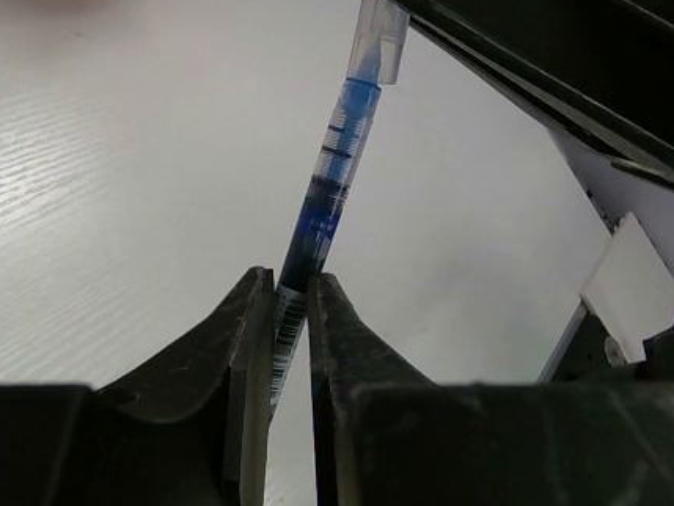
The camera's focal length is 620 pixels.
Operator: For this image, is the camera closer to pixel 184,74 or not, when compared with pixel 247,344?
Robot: No
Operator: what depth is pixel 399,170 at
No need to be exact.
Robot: Its depth is about 45 cm.
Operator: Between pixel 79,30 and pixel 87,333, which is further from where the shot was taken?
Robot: I'd go with pixel 79,30.
